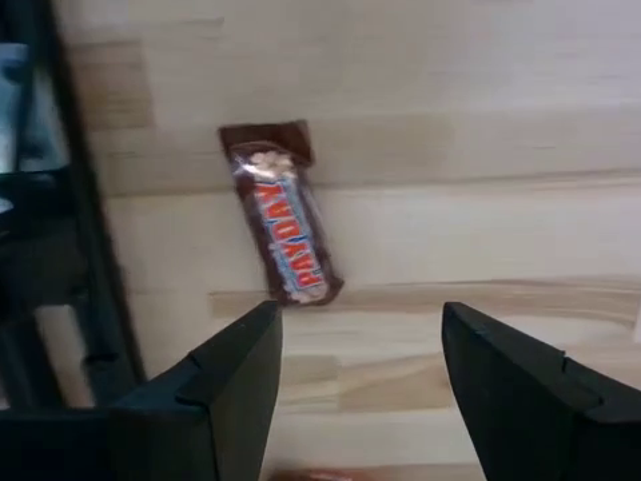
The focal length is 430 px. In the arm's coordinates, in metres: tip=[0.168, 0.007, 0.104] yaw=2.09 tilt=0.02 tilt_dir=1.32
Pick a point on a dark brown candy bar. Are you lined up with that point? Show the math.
Dark brown candy bar: at (282, 213)
Going straight down, the gripper lands at: (342, 200)
Offset right in the picture ≈ -0.028 m
Offset up in the picture ≈ 0.000 m
Picture right, in the arm's axes = (cos(yaw), sin(yaw)) = (cos(2.09), sin(2.09)) = (-0.496, 0.868)
Picture up, in the arm's axes = (-sin(yaw), cos(yaw)) = (-0.868, -0.496)
Move = offset right · picture right + offset up · picture up = -0.028 · (-0.496, 0.868) + 0.000 · (-0.868, -0.496) = (0.014, -0.024) m
Target = tip + move = (0.168, 0.007) + (0.014, -0.024) = (0.182, -0.017) m
Distance to move = √(0.014² + (-0.024)²) = 0.028 m
Lined up (within 0.02 m)? 0.028 ≥ 0.02, so no
